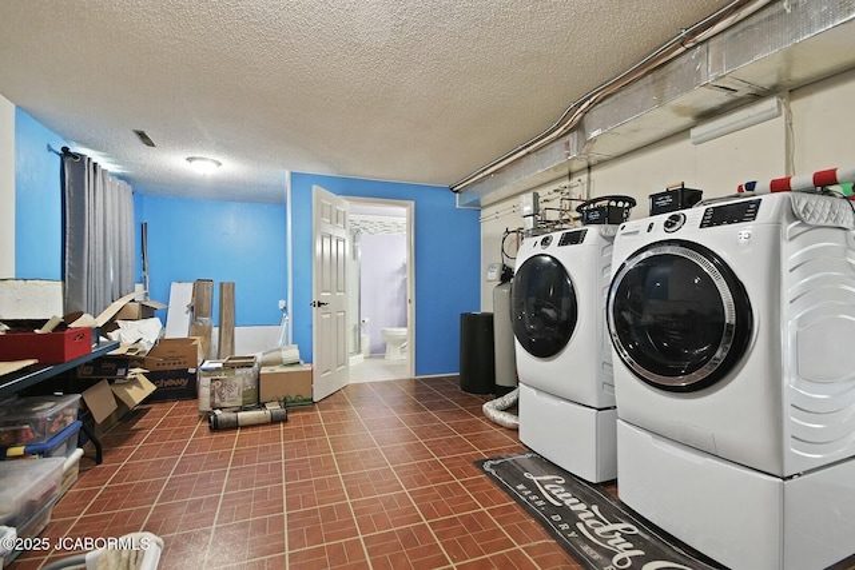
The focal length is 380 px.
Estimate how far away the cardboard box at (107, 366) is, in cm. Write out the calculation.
Edges: (78, 368), (130, 365)
True span ≈ 37.0 cm
Span in the image = √((130 − 78)² + (368 − 365)²) = 52 px
Distance from the camera = focal length × true span ÷ span in the image = 380 × 37.0 ÷ 52 = 270.4 cm
